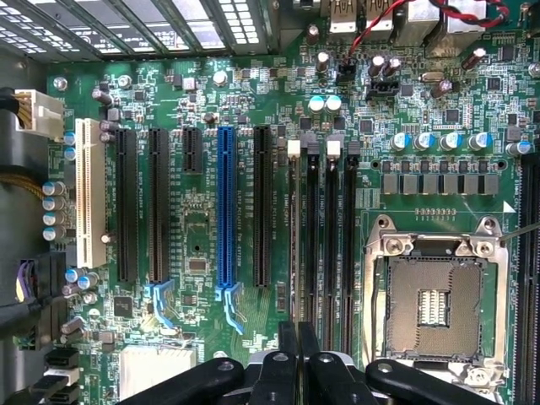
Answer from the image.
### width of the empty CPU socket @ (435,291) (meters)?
It's about 0.048 meters across.

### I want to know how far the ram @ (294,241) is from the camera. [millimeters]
The depth is 187 millimeters.

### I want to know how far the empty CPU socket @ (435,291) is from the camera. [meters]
It's roughly 0.183 meters from the lens.

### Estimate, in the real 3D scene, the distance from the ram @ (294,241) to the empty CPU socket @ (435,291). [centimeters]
8.3 centimeters

